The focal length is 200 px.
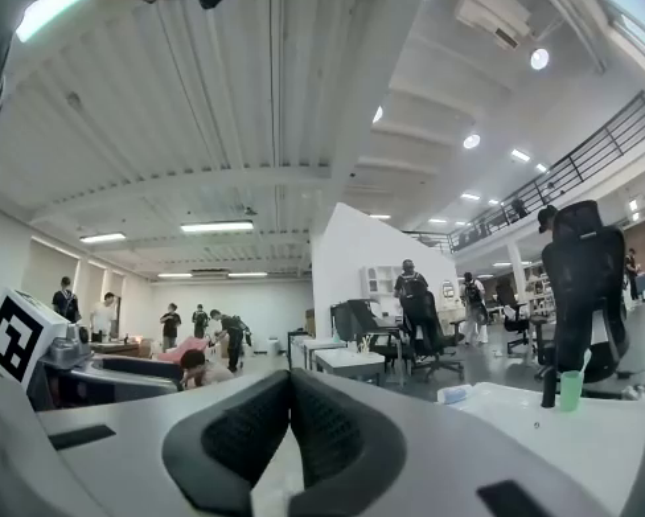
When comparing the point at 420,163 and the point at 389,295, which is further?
the point at 420,163

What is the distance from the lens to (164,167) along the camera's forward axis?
197.3cm

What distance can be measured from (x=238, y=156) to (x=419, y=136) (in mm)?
6327

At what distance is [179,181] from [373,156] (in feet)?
20.418

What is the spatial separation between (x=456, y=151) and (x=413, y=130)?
2175 millimetres

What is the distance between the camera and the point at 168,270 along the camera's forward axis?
4.402 m

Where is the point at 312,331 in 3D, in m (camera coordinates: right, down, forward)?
(-0.176, 1.460, 3.891)

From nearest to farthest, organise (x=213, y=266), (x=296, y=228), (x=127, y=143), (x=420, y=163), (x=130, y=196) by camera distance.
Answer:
(x=127, y=143)
(x=130, y=196)
(x=296, y=228)
(x=213, y=266)
(x=420, y=163)

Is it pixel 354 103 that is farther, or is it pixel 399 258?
pixel 399 258

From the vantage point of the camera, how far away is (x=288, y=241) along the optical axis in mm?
4202

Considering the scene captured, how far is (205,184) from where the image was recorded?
220.2cm

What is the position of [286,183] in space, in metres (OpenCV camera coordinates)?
(-0.442, -0.964, 2.460)

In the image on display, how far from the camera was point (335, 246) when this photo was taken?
4.696 metres

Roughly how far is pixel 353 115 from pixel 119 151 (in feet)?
8.567

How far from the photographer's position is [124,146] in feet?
4.847

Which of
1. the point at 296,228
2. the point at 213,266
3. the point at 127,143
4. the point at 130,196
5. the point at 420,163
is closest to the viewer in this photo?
the point at 127,143

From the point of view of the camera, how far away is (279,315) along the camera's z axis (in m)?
5.314

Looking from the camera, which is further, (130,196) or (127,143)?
(130,196)

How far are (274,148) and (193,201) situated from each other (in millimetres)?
1642

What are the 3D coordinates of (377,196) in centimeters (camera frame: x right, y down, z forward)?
(231.3, -258.2, 830.7)

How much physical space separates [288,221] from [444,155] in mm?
6575

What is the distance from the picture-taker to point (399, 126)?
5.491m

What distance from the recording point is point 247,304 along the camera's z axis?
16.916 feet
